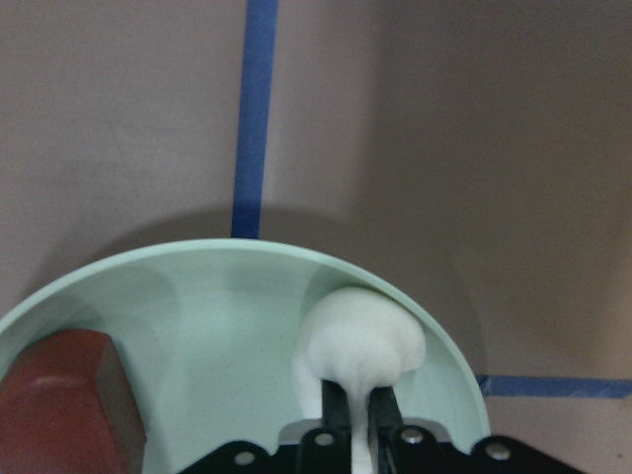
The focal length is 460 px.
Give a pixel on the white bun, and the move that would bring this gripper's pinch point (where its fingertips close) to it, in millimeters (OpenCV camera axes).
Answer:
(356,341), offset (0, -25, -14)

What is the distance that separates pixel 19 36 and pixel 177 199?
0.230ft

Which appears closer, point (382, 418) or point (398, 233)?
point (382, 418)

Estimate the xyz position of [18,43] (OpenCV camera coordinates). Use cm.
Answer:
(-9.6, -6.2, 14.6)

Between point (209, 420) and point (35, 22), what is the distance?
0.15 m

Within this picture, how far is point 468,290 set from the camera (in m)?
0.19

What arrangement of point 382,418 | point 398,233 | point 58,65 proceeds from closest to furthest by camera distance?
point 382,418
point 58,65
point 398,233

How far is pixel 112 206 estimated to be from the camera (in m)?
0.16

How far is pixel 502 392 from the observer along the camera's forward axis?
0.669ft

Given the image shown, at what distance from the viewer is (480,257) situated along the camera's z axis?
18.5 cm

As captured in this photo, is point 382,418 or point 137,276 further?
point 137,276

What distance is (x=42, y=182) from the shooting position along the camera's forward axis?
0.16 metres

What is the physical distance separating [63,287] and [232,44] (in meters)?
0.10

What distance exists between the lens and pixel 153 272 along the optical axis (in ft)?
0.50

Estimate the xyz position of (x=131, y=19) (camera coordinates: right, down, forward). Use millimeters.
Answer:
(-60, -71, 147)

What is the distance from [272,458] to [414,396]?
9.2cm

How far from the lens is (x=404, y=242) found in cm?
17.9

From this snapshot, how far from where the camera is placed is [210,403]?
183 mm
